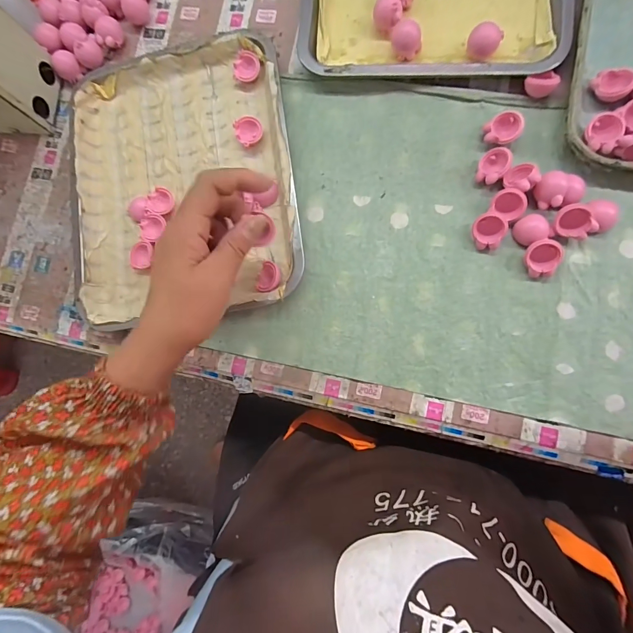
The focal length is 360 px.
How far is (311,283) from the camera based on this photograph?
358 millimetres

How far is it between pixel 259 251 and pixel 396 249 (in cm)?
13.8

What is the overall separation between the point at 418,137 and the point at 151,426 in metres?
0.360

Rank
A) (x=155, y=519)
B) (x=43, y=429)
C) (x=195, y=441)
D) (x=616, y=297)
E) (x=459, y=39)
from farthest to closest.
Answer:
(x=195, y=441), (x=155, y=519), (x=459, y=39), (x=616, y=297), (x=43, y=429)

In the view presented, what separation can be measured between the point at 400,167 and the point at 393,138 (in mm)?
32

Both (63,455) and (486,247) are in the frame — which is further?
(486,247)

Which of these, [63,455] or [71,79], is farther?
[71,79]

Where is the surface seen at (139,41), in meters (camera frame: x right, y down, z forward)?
(-0.211, -0.329, 0.429)

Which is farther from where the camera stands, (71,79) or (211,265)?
(71,79)

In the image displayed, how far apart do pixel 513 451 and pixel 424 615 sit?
180 mm

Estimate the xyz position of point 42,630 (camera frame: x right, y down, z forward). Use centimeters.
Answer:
(-15.0, 17.1, 19.6)

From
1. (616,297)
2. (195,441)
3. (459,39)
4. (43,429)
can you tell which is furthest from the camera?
(195,441)

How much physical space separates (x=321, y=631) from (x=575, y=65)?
471 mm

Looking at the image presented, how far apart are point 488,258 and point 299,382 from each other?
0.701ft

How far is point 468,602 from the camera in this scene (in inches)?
7.89

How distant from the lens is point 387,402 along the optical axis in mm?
335

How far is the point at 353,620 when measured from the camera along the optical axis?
0.184 meters

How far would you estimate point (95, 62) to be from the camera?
1.383 ft

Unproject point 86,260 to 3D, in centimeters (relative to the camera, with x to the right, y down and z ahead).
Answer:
(-24.4, -6.0, 38.1)

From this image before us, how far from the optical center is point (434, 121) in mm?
361

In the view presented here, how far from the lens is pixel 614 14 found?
0.335m

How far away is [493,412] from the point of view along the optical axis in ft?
1.052

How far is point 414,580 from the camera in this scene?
0.671 feet
